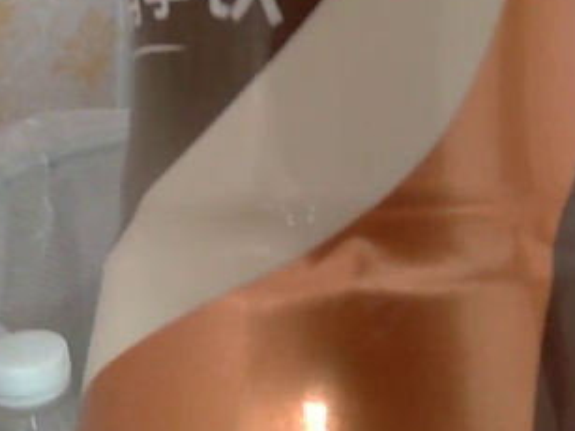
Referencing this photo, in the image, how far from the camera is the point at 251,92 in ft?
0.209

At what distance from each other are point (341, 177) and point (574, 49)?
26mm

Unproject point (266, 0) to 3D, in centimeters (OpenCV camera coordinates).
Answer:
(-0.2, -1.8, 6.3)

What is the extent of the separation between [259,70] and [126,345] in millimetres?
27

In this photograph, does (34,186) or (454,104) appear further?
(34,186)

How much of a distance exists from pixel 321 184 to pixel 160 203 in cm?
1.5

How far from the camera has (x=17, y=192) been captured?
11.97 inches

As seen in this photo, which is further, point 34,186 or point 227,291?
point 34,186

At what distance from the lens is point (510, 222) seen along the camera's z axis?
62 mm

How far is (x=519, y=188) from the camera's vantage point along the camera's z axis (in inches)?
2.47

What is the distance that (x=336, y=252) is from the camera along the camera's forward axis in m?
0.061

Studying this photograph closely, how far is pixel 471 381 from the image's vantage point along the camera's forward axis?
2.26 inches

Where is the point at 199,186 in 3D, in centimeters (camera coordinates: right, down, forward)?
(-0.7, -0.2, 6.5)

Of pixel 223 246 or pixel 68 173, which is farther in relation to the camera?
pixel 68 173

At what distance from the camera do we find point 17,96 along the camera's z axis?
43.6 centimetres

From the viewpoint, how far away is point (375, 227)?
6.1 centimetres

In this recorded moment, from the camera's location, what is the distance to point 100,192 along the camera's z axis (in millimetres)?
334

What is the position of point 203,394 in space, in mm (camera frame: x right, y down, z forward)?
(-7, 15, 61)

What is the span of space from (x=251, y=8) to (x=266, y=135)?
0.011 m

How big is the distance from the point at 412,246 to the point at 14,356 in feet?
0.936
